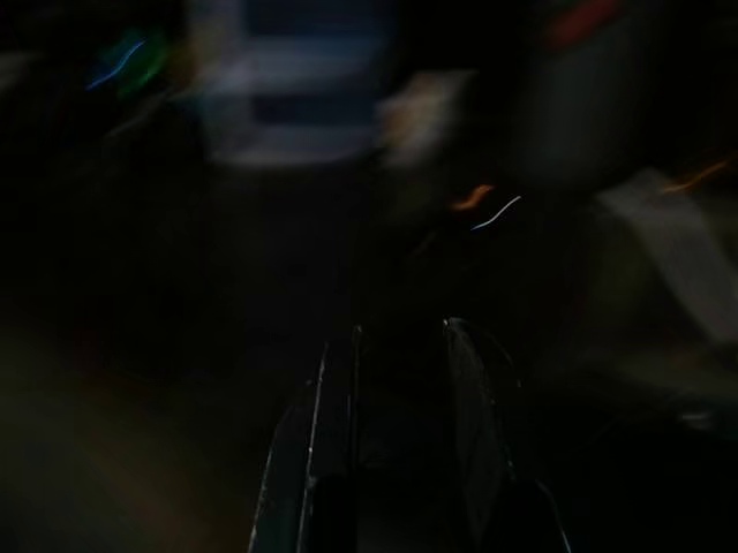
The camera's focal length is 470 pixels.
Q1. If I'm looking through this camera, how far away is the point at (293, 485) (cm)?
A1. roughly 6.6 cm

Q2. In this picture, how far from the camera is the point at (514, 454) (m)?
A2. roughly 0.069 m

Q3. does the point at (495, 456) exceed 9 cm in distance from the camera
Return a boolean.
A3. false

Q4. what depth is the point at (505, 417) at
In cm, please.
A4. roughly 7.5 cm

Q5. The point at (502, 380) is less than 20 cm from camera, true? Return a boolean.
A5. true

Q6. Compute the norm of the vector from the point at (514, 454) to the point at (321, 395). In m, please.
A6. roughly 0.032 m

